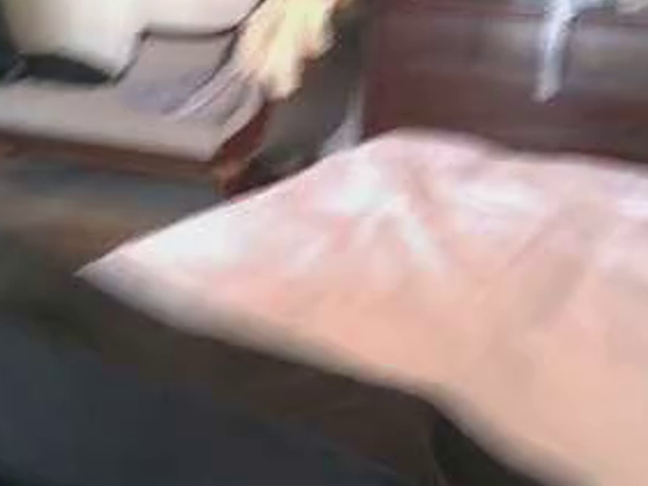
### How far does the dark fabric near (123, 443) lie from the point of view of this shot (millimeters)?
343 millimeters

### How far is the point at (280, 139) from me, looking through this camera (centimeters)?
333.1 centimeters

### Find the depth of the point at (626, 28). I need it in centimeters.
294.0 centimeters

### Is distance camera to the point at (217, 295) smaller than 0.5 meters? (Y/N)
N

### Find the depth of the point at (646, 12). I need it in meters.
2.916 meters

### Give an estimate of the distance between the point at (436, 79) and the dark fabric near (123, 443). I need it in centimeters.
300.0 centimeters

